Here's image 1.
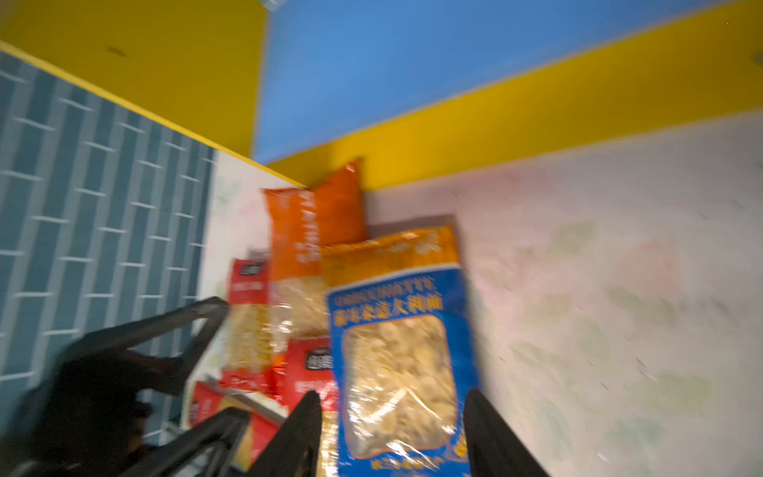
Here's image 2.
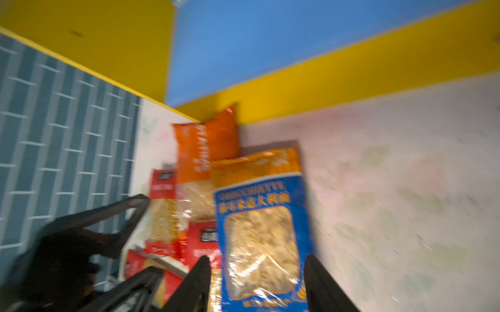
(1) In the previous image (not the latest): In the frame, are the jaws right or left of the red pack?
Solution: right
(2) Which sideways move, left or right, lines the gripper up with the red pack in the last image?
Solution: left
